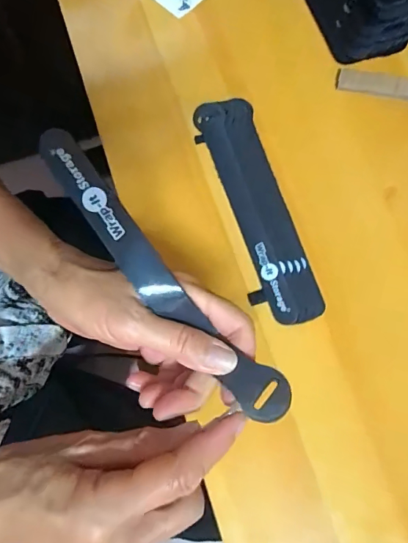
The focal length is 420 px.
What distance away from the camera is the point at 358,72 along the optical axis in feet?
1.246

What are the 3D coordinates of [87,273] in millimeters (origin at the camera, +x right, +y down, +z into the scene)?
(-65, 1, 233)

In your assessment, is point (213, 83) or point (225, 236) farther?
point (213, 83)

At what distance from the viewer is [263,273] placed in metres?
0.330

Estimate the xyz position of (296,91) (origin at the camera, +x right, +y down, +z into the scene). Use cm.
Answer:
(8.5, -16.5, 38.4)

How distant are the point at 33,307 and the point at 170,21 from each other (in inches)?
11.78

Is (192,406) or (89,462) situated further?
(192,406)

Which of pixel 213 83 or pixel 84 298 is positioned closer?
pixel 84 298

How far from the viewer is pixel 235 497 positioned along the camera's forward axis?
0.979 ft

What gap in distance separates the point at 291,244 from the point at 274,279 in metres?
0.034

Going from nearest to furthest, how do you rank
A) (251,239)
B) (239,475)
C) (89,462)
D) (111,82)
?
(89,462)
(239,475)
(251,239)
(111,82)

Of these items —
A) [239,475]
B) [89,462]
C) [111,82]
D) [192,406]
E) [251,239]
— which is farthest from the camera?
[111,82]

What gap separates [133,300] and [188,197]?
6.02 inches

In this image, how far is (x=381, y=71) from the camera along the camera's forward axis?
14.95 inches

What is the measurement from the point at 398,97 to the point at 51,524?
407mm

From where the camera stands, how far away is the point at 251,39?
39.8 centimetres

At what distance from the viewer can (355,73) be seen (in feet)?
1.245

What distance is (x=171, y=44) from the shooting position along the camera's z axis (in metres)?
0.397

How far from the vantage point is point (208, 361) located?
22.9cm

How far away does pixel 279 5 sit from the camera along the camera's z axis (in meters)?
0.408

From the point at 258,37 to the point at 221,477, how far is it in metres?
0.385

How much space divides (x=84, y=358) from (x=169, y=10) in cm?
40.1

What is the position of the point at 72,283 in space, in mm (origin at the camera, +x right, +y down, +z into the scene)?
(-72, 6, 230)
